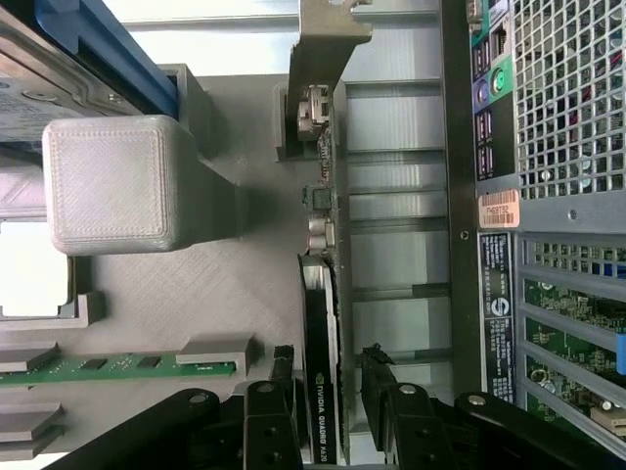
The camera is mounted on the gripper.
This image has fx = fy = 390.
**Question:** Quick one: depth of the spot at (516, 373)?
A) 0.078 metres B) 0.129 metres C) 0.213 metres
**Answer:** C)

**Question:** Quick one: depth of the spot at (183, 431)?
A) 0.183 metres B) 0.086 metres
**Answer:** B)

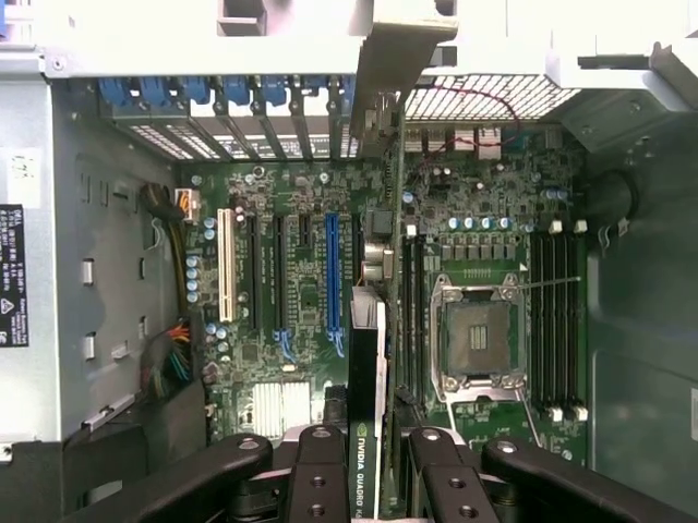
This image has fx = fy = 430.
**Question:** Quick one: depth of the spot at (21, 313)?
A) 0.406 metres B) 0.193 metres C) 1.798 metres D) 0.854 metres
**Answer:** B)

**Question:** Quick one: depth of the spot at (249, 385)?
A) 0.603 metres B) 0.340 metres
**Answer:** B)

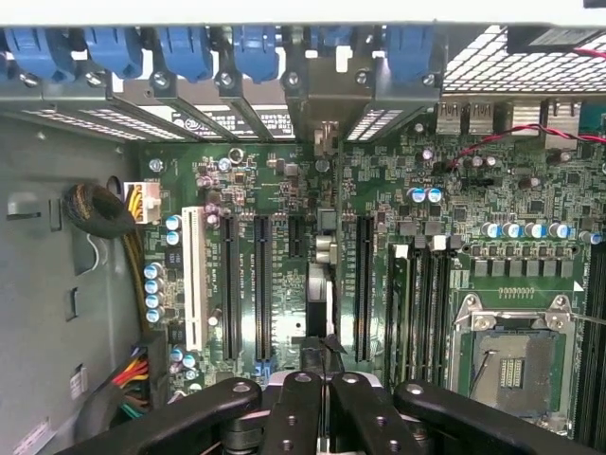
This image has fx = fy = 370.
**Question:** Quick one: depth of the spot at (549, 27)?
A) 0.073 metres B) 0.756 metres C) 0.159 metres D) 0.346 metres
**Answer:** A)

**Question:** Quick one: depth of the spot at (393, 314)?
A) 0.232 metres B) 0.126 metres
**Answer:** A)

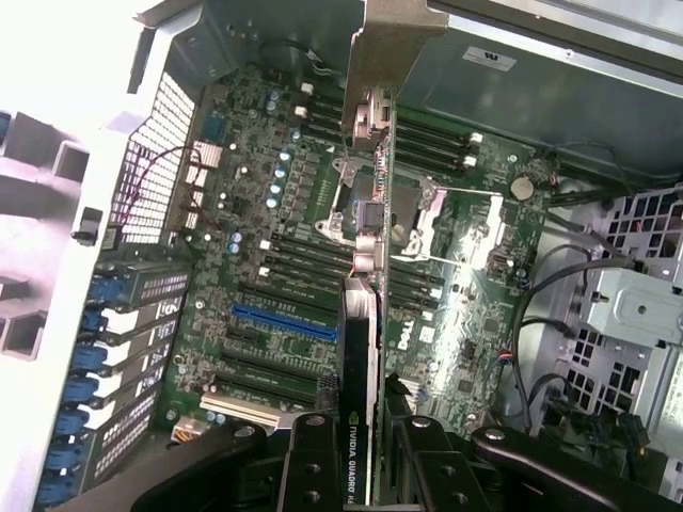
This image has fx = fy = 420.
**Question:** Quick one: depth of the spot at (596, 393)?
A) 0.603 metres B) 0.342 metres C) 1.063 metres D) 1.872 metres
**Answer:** B)

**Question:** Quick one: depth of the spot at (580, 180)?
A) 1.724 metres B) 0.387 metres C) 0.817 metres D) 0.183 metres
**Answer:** B)

